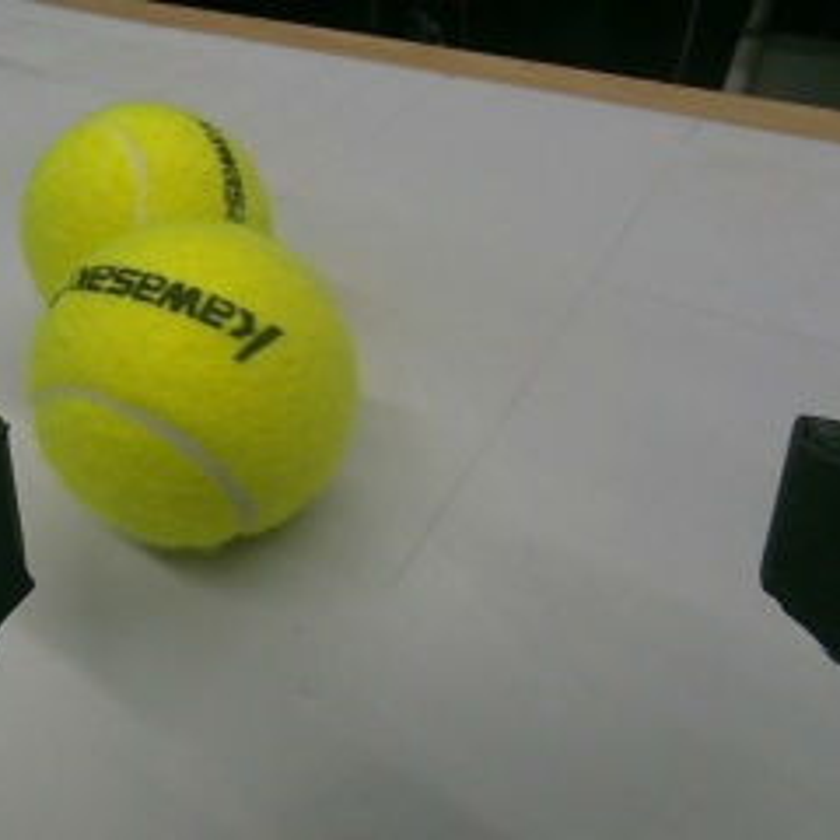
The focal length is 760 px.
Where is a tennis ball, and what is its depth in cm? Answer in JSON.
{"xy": [190, 351], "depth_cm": 12.6}
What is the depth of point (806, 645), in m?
0.148
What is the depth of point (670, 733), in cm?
13.6
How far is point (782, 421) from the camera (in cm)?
19.4
